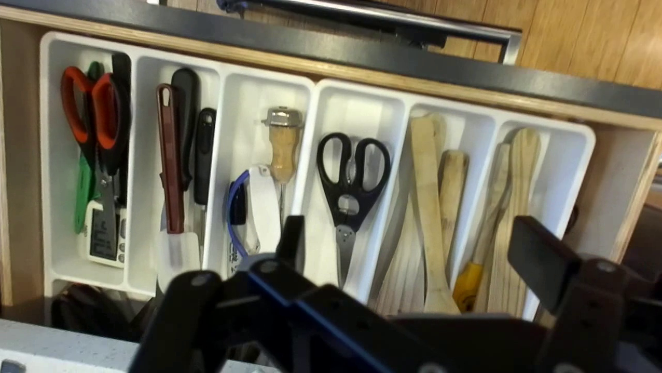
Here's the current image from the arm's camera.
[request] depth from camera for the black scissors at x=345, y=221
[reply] 43.9 centimetres
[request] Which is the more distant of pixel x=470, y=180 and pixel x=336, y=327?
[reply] pixel x=470, y=180
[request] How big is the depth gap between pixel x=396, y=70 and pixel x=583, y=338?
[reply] 26.2 centimetres
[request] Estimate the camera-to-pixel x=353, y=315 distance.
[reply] 8.7 centimetres
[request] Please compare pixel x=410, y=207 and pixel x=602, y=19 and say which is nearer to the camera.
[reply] pixel x=410, y=207
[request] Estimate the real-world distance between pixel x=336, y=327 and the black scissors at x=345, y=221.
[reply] 35.6 centimetres
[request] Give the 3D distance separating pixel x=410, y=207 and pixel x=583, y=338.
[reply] 35.2 centimetres
